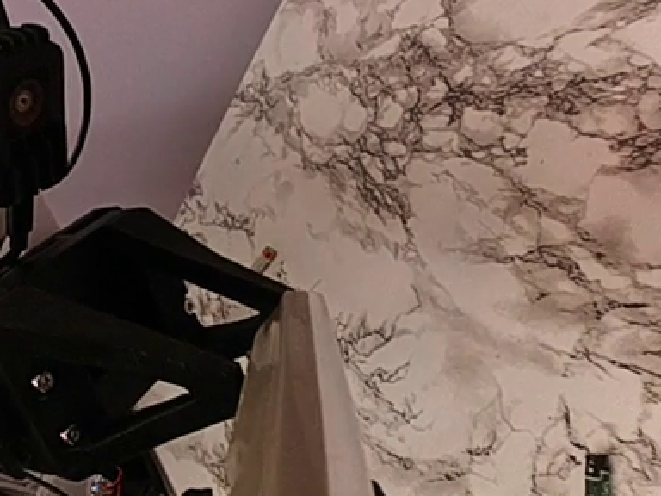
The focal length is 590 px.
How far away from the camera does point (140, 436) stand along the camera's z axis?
167 mm

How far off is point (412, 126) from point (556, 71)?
0.387 feet

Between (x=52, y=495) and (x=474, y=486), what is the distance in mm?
658

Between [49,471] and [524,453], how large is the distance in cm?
21.1

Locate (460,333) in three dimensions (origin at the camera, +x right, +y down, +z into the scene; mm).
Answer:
(72, 47, 323)

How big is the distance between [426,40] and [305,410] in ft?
1.30

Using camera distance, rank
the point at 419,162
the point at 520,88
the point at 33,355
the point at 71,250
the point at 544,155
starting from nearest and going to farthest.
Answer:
the point at 33,355 → the point at 71,250 → the point at 544,155 → the point at 520,88 → the point at 419,162

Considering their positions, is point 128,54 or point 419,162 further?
point 128,54

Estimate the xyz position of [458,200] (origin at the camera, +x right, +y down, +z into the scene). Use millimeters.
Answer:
(78, -28, 356)

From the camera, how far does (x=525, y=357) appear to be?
28.7 cm

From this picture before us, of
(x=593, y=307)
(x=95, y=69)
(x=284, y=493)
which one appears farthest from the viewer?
(x=95, y=69)

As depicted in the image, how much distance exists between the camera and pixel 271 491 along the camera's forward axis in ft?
0.22

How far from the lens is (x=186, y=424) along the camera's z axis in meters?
0.16

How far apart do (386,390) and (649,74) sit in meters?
0.23

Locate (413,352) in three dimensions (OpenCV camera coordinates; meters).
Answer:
(0.049, 0.061, 0.344)

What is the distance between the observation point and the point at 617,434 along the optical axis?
0.775 feet

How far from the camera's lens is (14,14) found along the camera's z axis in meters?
0.57

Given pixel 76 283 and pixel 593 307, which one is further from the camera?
pixel 593 307

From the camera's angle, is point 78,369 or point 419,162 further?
point 419,162

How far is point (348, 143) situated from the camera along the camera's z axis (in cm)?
46.2

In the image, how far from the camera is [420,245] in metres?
0.37

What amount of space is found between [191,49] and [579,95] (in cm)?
52.0

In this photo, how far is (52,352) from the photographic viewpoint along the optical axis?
0.499 ft
